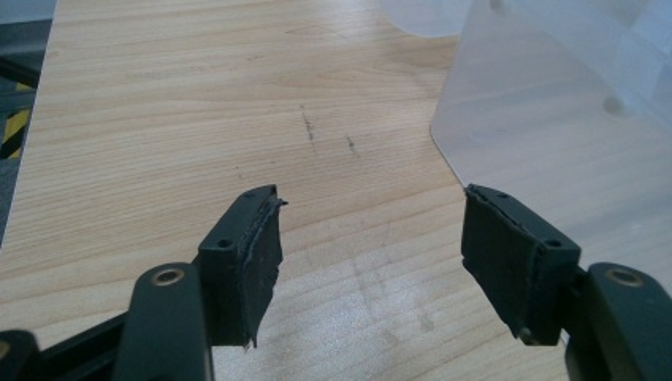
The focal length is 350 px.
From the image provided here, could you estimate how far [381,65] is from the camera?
0.786 ft

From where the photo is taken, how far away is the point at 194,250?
15.6 centimetres

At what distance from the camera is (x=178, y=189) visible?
174mm

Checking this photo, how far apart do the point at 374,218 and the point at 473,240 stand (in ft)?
0.247

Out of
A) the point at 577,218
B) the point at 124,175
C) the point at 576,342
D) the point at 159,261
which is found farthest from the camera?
the point at 124,175

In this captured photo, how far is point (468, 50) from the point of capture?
0.157 meters

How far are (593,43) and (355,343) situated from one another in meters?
0.130

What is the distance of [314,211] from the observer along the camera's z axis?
17.0 centimetres

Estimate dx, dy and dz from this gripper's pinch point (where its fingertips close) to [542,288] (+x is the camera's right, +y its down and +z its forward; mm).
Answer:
(34, 13, -42)

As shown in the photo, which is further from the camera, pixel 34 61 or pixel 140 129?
pixel 34 61

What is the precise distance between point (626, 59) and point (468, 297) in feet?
0.337

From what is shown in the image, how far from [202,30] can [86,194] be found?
147 millimetres

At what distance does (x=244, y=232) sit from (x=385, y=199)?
0.112m

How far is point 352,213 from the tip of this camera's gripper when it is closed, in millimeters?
58

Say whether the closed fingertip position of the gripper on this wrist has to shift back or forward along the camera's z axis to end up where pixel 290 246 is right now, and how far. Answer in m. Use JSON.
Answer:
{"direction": "forward", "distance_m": 0.046}

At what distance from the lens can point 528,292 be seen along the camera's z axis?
7.3 cm

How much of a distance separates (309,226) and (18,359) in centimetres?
12.0

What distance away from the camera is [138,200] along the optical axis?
16.8 cm

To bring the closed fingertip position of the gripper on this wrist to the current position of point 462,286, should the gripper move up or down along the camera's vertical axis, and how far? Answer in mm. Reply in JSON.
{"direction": "down", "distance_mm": 35}

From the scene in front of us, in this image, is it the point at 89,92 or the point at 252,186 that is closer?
the point at 252,186

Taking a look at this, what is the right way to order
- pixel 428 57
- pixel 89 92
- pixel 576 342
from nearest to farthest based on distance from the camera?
pixel 576 342
pixel 89 92
pixel 428 57

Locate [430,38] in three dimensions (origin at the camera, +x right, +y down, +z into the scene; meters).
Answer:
(0.072, -0.115, 0.262)

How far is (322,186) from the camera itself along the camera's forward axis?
0.588ft

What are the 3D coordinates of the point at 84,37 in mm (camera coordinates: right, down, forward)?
(-176, -107, 239)

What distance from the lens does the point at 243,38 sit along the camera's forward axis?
0.249m

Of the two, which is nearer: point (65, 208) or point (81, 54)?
point (65, 208)

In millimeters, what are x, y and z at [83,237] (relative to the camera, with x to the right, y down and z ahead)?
(-116, 22, 156)
